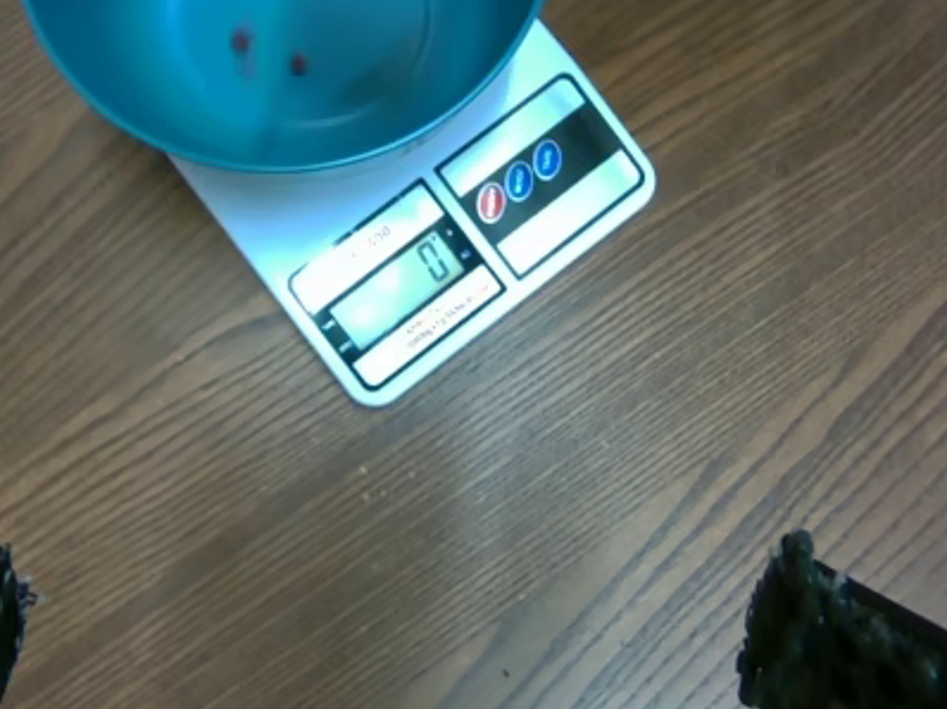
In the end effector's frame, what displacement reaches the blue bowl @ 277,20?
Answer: Left 47 millimeters / up 44 millimeters / forward 246 millimeters.
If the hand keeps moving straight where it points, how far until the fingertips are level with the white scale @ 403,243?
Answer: 214 millimeters.
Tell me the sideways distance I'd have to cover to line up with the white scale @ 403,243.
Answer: Right 2 millimeters.
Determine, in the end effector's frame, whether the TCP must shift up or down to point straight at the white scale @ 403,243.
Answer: Down.
